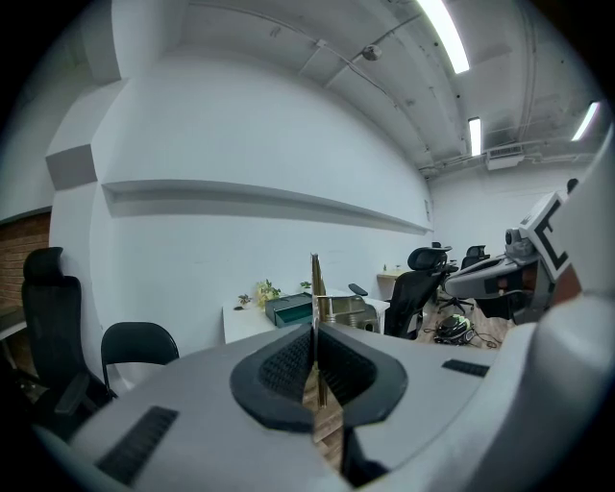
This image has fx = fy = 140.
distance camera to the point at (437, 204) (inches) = 126
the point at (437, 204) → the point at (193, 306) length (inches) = 205
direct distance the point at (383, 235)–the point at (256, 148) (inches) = 70
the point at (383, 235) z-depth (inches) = 73
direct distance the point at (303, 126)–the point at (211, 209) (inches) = 38
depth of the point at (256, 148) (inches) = 31
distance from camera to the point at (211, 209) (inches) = 31
